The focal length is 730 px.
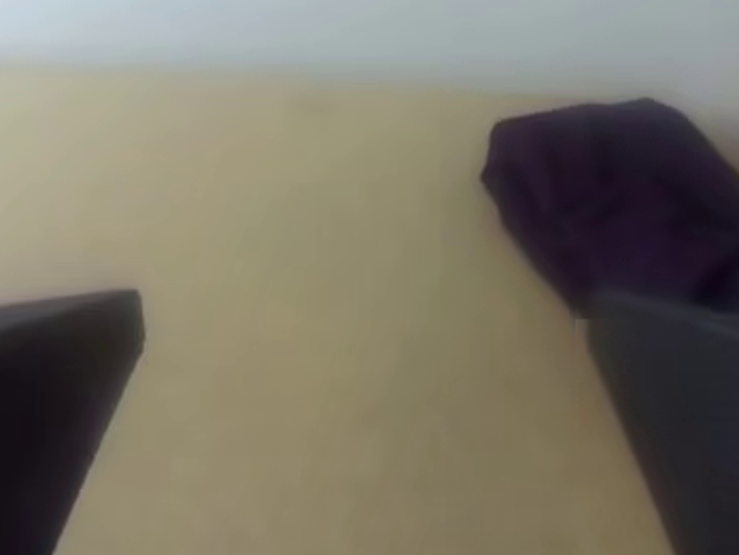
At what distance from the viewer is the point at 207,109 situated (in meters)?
0.538

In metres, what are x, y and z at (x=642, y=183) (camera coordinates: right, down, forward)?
(0.163, -0.052, 0.414)

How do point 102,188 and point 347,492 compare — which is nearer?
point 347,492

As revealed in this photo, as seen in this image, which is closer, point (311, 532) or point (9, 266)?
point (311, 532)

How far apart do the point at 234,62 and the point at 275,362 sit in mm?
398

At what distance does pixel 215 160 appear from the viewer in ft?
1.607

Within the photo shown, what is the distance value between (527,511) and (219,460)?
14.0 centimetres

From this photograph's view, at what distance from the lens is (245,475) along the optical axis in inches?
12.64

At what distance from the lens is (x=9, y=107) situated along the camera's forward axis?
1.717 feet

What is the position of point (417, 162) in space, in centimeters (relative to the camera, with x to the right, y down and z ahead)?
(3.3, -7.9, 50.3)

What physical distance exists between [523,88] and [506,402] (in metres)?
0.424

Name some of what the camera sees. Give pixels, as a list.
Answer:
- cloth (680, 215)

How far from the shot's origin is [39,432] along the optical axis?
81 mm

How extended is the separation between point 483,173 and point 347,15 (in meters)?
0.253

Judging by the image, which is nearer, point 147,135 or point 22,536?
point 22,536

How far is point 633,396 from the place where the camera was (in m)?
0.096

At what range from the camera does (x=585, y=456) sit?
33.6 centimetres

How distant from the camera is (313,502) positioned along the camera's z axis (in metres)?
0.314
